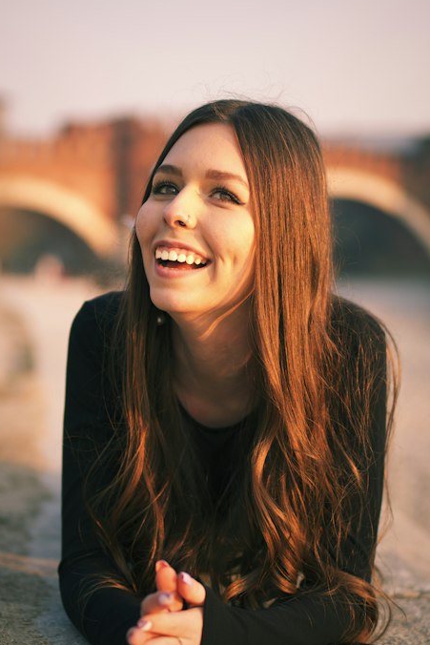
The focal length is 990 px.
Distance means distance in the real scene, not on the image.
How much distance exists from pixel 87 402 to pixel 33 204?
2643 cm

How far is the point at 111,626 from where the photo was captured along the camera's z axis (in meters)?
1.58

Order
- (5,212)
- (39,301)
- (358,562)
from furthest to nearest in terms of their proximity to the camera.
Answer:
1. (5,212)
2. (39,301)
3. (358,562)

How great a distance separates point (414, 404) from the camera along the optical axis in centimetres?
718

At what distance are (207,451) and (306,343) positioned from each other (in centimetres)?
32

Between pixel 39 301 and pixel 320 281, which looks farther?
pixel 39 301

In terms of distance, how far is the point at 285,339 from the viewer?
72.7 inches

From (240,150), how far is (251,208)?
11cm

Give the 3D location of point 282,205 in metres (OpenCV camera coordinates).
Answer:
(0.12, -0.21, 1.86)

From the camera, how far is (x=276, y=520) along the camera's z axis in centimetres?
179

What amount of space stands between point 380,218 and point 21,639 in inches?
1404

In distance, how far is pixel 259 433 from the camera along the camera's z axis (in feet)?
6.08

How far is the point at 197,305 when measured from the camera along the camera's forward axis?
1.81 metres

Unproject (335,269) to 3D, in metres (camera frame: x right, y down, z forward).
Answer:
(0.25, -0.11, 2.07)

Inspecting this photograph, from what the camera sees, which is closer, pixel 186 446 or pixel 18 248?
pixel 186 446

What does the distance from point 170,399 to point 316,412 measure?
0.30 m

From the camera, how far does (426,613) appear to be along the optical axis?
2027 mm

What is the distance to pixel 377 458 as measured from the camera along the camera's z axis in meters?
1.85

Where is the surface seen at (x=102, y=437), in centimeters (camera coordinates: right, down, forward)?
(-23, 23, 198)

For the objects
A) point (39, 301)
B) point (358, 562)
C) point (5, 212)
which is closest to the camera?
point (358, 562)

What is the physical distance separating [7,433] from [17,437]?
9cm

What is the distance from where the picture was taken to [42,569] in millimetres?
2189
